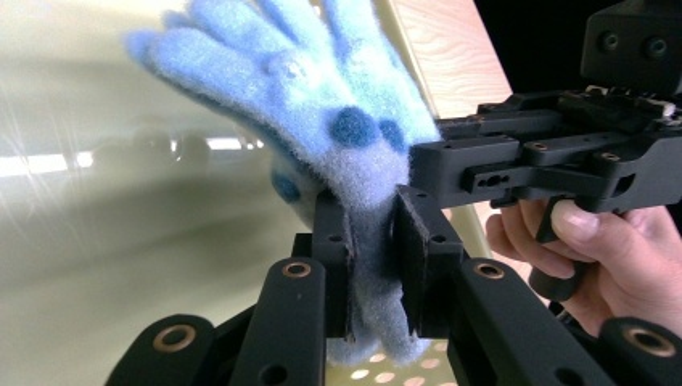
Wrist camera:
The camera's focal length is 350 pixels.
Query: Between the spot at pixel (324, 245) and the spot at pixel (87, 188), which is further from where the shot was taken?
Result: the spot at pixel (87, 188)
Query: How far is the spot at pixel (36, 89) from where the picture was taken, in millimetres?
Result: approx. 133 millimeters
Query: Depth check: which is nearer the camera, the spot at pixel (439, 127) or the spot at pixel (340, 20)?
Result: the spot at pixel (340, 20)
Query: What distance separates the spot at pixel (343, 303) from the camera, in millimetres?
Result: approx. 78 millimeters
